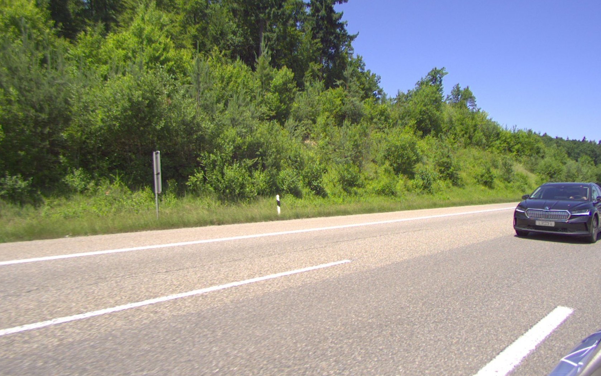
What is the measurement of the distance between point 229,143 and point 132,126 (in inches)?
170

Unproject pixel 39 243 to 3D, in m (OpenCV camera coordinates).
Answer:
(-6.39, 1.31, 8.46)

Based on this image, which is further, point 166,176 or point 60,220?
point 166,176

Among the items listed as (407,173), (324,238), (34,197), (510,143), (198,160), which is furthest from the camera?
(510,143)

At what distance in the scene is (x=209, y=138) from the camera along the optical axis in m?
18.2

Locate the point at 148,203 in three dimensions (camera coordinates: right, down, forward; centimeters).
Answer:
(-650, 64, 1491)

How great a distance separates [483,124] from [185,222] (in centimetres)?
6438

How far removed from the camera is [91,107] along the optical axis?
595 inches

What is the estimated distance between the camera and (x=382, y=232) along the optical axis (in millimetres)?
10978

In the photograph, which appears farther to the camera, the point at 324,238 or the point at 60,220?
the point at 60,220

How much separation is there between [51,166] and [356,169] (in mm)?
18647

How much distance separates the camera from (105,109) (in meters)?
14.6

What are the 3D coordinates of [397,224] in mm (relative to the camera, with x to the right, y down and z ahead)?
(3584, 1305, 13205)

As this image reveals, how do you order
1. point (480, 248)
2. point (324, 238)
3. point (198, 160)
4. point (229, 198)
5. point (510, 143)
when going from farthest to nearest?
point (510, 143)
point (229, 198)
point (198, 160)
point (324, 238)
point (480, 248)

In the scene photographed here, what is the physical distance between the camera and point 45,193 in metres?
13.0

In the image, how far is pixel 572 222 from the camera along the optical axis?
955 centimetres

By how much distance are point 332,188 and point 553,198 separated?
13.7m

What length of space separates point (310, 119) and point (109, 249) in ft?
84.0

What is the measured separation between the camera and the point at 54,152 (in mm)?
14951

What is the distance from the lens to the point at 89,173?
14.9 metres

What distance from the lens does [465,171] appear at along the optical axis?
44.3m

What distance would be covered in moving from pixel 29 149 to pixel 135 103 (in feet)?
14.3

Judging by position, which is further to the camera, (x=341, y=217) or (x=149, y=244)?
(x=341, y=217)
